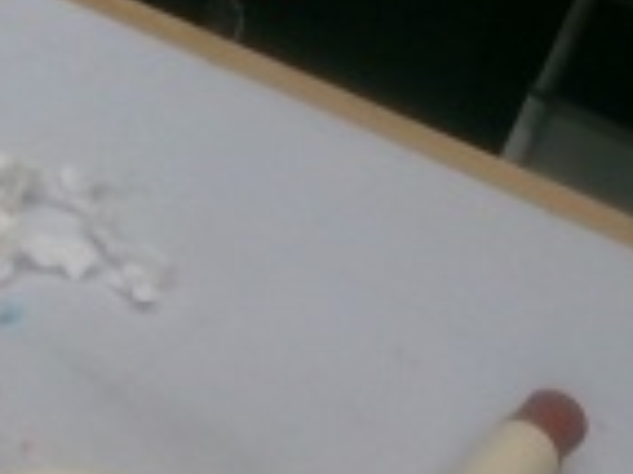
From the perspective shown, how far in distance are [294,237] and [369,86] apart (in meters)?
1.54

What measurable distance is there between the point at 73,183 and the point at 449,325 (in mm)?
158

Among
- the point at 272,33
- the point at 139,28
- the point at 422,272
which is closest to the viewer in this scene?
the point at 422,272

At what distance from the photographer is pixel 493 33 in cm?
174.7

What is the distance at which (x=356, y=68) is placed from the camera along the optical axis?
1.91 m

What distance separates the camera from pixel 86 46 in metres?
0.51

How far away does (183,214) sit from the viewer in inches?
15.12

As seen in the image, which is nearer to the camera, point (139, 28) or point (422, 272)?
point (422, 272)

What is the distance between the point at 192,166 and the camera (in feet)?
1.40

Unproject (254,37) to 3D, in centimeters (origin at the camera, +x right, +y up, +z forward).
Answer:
(-13.1, 39.7, 200.1)

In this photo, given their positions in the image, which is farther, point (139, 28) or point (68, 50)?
point (139, 28)

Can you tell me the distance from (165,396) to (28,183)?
4.96 inches

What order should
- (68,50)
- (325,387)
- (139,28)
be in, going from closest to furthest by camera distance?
(325,387) < (68,50) < (139,28)

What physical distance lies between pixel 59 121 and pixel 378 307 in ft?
0.55

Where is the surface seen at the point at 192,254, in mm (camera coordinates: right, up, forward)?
(-47, -7, 362)

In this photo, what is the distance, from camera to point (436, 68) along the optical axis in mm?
1820

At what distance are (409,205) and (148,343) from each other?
0.18 meters

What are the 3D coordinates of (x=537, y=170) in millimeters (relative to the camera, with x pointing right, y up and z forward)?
(384, 111, 1743)

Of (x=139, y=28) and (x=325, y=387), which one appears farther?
(x=139, y=28)

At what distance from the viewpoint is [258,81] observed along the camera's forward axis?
58.1 centimetres

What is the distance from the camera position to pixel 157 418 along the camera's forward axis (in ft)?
0.91

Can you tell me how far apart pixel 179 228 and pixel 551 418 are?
0.16 metres

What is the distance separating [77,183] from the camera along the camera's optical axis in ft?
1.25
